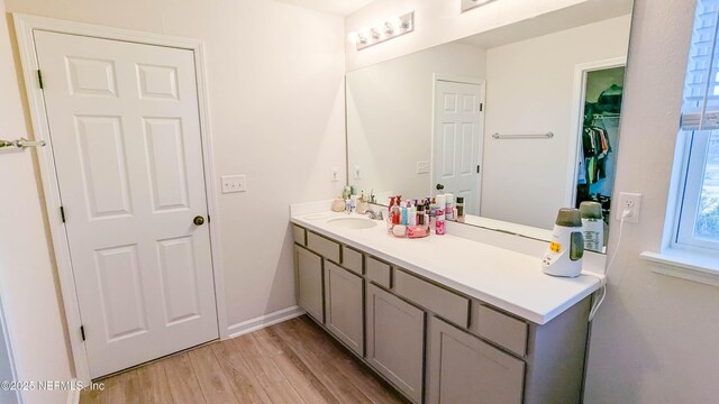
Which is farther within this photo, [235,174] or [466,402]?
[235,174]

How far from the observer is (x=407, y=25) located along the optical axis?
224cm

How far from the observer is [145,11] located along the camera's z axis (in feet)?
6.42

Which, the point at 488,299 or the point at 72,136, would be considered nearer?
the point at 488,299

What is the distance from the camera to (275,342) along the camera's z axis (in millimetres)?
2439

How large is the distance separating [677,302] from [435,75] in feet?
5.34

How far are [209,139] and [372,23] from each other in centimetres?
143

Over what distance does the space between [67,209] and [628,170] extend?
2.72 meters

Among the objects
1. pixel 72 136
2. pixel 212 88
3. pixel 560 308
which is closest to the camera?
pixel 560 308

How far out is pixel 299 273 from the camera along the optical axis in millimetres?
2699

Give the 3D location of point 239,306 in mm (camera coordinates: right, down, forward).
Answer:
(-886, 778, 2533)

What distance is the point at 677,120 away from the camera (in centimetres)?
122

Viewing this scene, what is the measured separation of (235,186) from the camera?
238cm

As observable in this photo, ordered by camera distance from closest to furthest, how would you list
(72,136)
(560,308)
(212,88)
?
1. (560,308)
2. (72,136)
3. (212,88)

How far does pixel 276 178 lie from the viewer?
2561 millimetres

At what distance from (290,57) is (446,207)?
1.56 meters

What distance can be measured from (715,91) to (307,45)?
2276 millimetres

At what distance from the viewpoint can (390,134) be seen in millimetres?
2611

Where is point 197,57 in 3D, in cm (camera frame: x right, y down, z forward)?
(-101, -90, 213)

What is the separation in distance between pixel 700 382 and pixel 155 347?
9.06ft

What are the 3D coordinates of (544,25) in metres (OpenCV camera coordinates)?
(0.86, -0.82, 1.59)

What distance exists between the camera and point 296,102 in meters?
2.57

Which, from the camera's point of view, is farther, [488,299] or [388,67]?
[388,67]
